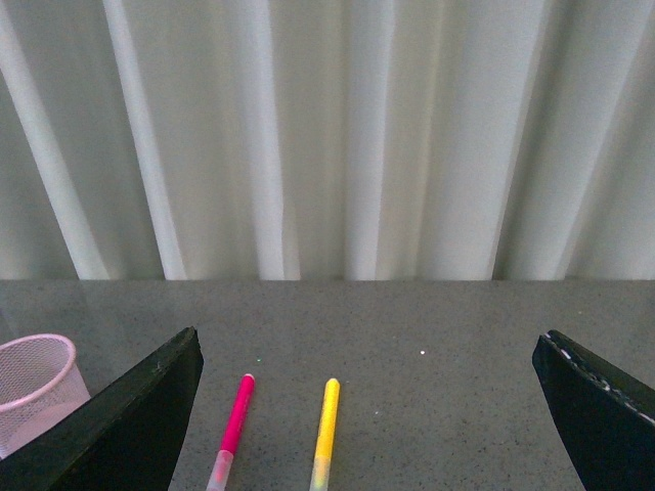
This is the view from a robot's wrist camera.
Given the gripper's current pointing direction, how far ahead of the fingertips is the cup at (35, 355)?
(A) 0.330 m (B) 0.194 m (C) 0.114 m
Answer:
B
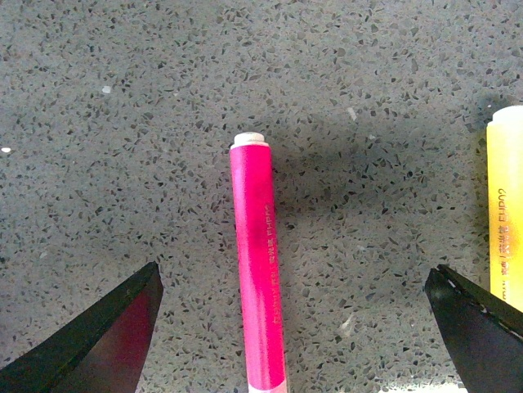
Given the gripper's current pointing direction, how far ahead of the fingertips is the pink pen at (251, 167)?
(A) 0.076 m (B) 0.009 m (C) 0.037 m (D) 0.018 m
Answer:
C
